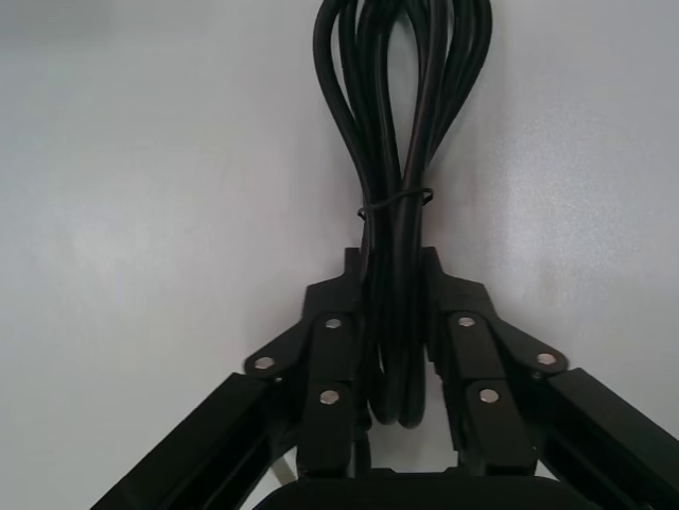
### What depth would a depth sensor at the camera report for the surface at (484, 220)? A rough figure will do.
6 inches, roughly.

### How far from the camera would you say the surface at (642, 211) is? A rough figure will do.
Around 6 inches.

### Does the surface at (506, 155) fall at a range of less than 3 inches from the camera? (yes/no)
no

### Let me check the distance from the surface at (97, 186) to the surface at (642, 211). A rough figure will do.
About 8 inches, straight-line.

